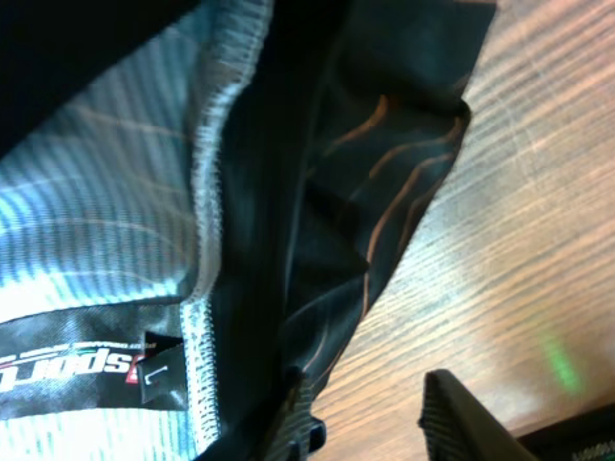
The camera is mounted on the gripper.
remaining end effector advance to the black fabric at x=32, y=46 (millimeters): 7
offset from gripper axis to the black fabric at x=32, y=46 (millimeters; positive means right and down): -57, -70
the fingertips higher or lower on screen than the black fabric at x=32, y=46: lower
